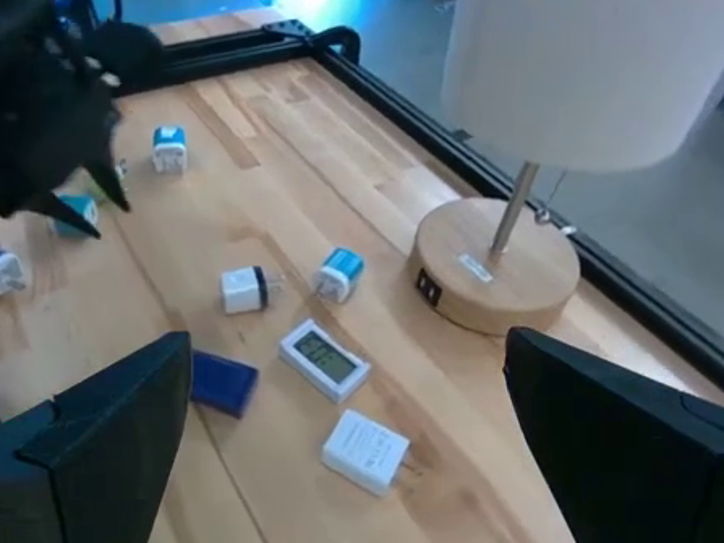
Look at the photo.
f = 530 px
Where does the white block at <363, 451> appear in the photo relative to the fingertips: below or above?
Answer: In the photo, the white block at <363, 451> is below the fingertips.
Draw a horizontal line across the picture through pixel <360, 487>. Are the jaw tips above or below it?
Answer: The jaw tips appear above pixel <360, 487> in the picture.
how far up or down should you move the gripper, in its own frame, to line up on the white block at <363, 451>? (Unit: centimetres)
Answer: Go 16.9 cm down.
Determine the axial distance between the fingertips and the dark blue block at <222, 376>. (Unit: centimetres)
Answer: 22.5 cm or so.
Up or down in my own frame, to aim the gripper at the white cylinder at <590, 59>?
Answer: The gripper should go up.
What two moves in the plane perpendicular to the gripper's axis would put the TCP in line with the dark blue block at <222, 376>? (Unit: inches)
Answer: Go 2.9 in left and 5.7 in down.
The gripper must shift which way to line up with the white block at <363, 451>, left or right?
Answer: Right, judging by the image.
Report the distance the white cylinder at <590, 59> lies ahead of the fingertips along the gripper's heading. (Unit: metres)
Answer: Around 0.188 m forward.
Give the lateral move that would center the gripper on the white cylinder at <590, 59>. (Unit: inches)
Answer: I'd say 5.1 in right.
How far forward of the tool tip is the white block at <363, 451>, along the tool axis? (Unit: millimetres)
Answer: About 176 mm.
